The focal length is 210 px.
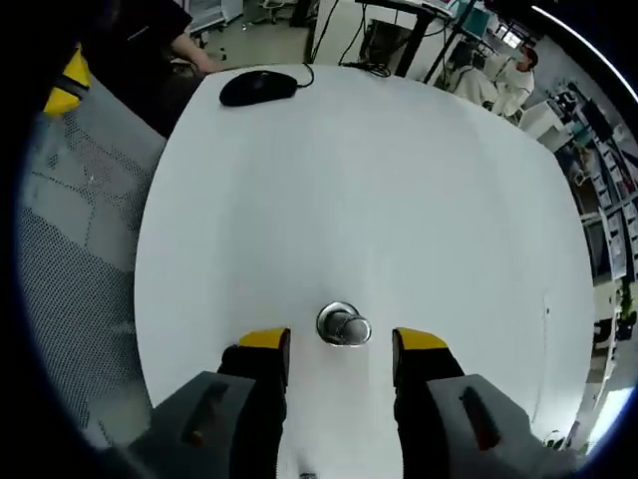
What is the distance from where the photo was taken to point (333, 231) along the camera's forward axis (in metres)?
0.197

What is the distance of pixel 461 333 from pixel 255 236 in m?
0.237

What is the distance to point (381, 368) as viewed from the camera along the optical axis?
0.163 metres

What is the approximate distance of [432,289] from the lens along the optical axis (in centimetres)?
19.4

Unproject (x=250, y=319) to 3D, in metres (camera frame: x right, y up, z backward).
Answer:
(-0.070, -0.070, -0.161)

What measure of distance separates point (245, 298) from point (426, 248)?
183 millimetres

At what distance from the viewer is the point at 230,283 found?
168mm

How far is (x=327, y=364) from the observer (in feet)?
0.519

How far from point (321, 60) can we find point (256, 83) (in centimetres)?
195.4

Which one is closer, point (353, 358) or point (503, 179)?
point (353, 358)

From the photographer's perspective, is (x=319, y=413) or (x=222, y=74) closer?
(x=319, y=413)

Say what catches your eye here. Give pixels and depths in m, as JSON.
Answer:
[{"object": "threaded stud", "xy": [344, 325], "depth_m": 0.108}, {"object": "white table", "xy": [399, 180], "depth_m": 0.229}]

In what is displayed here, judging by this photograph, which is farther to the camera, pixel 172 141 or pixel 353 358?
pixel 172 141

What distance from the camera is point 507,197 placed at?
0.873ft

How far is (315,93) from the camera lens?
10.31 inches

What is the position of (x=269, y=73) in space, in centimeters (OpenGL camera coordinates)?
(-9.1, 23.7, -22.5)

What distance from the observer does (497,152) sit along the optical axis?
305mm

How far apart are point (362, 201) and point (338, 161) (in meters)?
0.055
